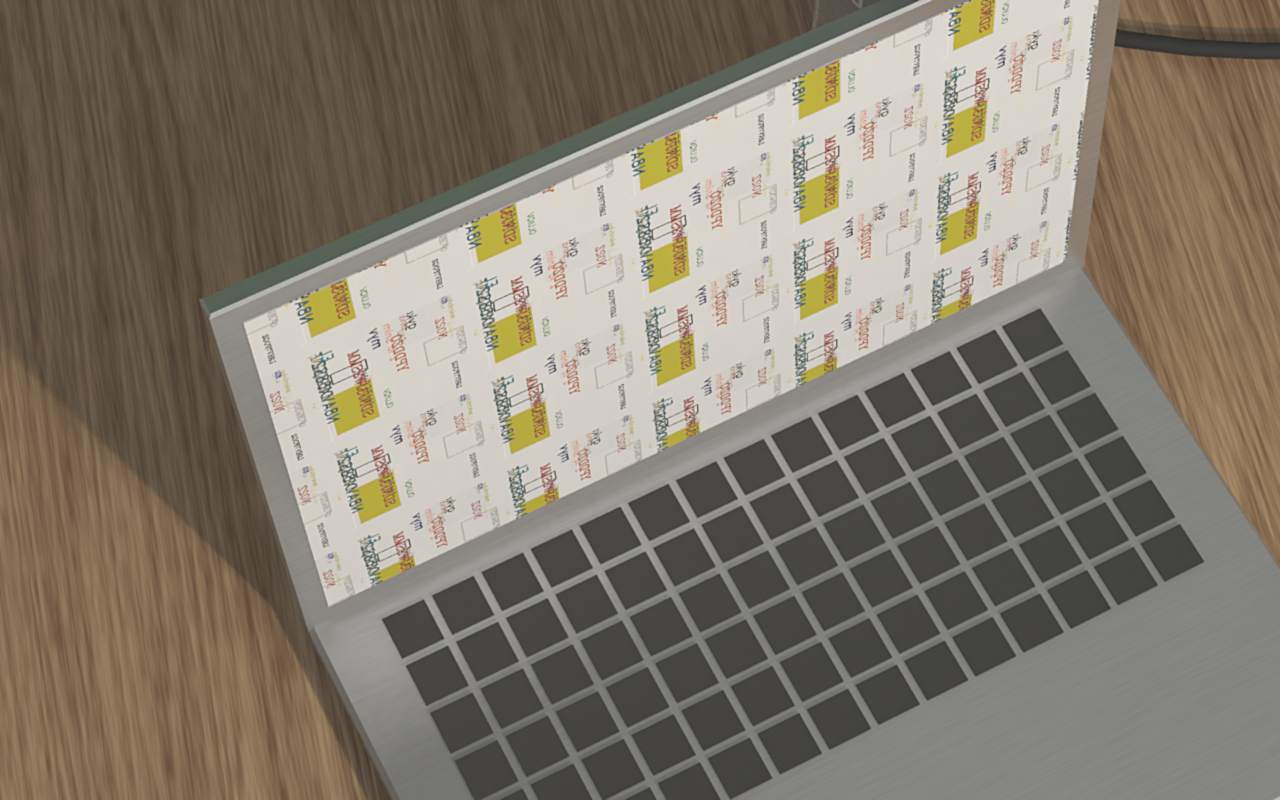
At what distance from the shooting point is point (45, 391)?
1.03m

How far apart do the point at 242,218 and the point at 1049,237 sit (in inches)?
11.67

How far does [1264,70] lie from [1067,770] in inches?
11.78

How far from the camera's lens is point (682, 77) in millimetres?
1089

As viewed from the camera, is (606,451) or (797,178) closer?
(797,178)

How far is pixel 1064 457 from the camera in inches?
39.79

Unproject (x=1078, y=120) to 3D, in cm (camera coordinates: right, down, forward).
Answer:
(14.8, -9.4, 96.4)

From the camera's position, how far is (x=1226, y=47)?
1.09 m

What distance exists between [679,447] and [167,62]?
0.840 feet

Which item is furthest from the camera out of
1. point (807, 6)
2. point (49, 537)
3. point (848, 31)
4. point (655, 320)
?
point (807, 6)

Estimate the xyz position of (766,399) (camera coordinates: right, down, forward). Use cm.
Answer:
(4.5, 0.0, 100.8)

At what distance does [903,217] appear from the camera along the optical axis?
95.8cm

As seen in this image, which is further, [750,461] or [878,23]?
[750,461]

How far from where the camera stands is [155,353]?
3.399 feet

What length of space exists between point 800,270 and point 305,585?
0.643 ft

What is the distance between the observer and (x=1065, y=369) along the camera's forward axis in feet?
3.36

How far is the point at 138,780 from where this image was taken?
96.8 centimetres
